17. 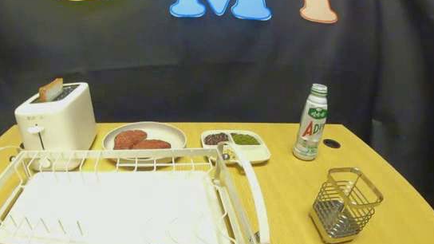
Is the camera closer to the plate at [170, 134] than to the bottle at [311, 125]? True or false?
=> false
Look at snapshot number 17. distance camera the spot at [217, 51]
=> around 33.1 inches
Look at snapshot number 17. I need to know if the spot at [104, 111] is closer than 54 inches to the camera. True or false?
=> true
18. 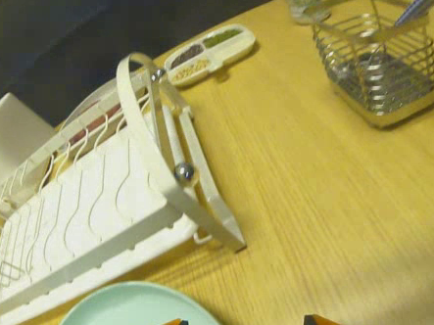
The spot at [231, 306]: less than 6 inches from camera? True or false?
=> false
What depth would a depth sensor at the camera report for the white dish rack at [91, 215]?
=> around 13.6 inches
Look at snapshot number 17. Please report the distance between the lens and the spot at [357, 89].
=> around 40.0 inches
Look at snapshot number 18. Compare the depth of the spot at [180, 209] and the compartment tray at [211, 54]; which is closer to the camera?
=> the spot at [180, 209]
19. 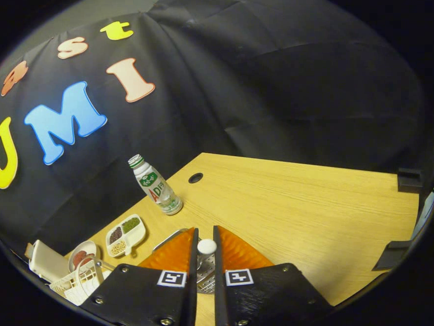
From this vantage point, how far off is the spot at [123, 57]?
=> around 22.8 inches
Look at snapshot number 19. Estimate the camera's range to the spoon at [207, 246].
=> around 4.1 inches
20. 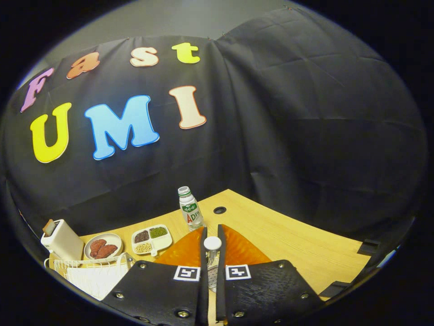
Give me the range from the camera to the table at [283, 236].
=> around 14.0 inches
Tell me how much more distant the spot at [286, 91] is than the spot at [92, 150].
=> around 3.5 inches
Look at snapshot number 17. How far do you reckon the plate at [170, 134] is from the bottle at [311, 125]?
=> around 14.0 inches
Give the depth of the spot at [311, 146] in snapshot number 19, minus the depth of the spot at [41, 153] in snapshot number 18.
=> 8.5 inches
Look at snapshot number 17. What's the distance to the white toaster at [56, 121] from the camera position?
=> around 16.5 inches
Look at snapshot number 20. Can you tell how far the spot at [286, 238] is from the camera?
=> around 13.6 inches
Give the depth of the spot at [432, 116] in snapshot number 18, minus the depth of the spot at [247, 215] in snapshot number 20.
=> -10.7 inches
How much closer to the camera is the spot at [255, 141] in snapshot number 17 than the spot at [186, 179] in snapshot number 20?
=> 6.0 inches
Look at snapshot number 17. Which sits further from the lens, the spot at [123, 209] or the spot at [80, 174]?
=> the spot at [80, 174]
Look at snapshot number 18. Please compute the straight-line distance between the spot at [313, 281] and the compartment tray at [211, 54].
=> around 16.7 inches
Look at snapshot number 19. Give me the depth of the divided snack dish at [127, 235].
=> around 13.7 inches
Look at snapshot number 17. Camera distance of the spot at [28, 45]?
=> around 25.2 inches
